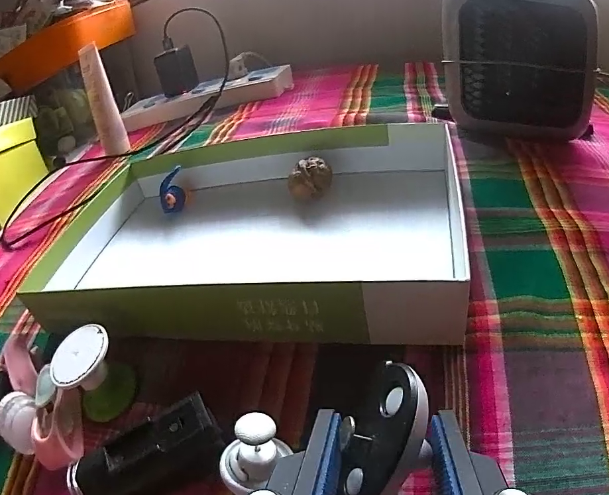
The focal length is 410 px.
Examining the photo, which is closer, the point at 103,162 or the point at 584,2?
the point at 584,2

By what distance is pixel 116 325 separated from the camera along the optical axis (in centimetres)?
18.9

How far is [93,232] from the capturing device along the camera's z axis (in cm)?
26.6

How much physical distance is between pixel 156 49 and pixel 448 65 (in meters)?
0.58

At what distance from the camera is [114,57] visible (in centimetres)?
62.7

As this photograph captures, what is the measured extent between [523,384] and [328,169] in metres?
0.17

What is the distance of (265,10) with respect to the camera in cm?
58.6

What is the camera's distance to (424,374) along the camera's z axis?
14.4cm

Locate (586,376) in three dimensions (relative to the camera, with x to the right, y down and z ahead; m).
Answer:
(0.107, 0.047, 0.123)

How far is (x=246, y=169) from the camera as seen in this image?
28.9 cm

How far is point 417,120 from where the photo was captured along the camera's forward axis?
32.9 centimetres

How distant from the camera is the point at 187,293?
161 mm

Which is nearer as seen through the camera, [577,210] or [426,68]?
[577,210]

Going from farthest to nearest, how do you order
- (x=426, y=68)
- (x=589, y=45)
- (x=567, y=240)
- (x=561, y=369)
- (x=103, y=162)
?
(x=426, y=68)
(x=103, y=162)
(x=589, y=45)
(x=567, y=240)
(x=561, y=369)

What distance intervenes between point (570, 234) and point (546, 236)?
15 millimetres

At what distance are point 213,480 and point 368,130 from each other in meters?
0.21

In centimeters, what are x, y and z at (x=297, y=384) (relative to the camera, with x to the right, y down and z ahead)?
(-0.4, 5.3, 15.4)

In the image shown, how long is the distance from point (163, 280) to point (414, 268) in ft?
0.46

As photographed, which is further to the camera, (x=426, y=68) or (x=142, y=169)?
(x=426, y=68)

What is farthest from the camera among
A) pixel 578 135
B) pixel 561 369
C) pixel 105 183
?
pixel 105 183

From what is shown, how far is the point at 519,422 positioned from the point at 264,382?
0.10m

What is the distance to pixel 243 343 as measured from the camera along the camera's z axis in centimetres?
17.7

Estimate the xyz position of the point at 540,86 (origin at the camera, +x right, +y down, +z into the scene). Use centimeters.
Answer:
(16.3, -12.7, 24.6)
